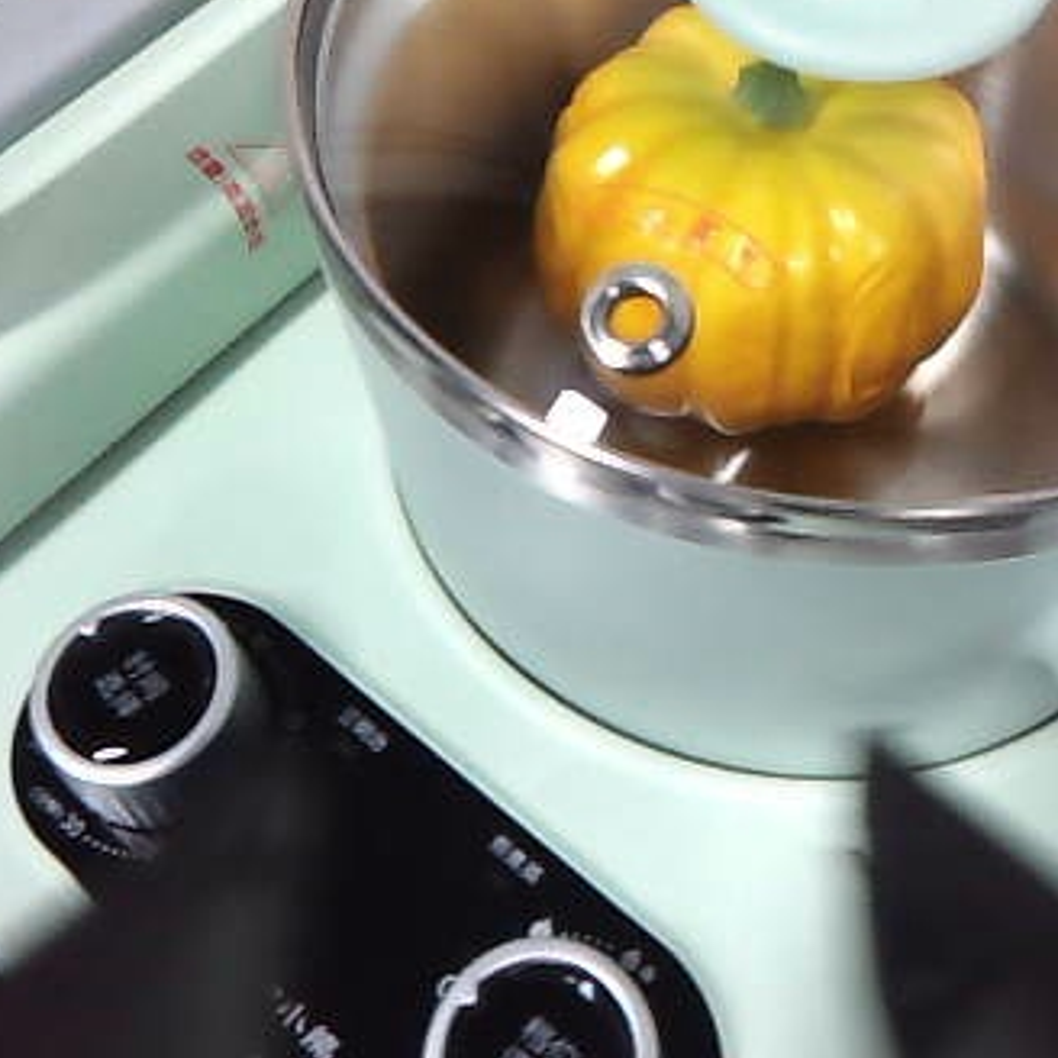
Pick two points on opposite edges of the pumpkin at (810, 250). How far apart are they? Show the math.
Actual size ≈ 7.8 cm
Edges: (545, 172), (975, 299)
Apparent size = √((975 - 545)² + (299 - 172)²) = 448 px
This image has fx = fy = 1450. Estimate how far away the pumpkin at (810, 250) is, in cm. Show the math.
Depth = focal length × actual size / apparent size = 1450 × 7.8 / 448 = 25.2 cm
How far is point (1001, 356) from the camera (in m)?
0.28
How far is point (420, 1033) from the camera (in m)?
0.22
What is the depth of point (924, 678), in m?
0.20
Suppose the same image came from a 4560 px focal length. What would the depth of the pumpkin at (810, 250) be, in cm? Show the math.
Depth = focal length × actual size / apparent size = 4560 × 7.8 / 448 = 79.4 cm
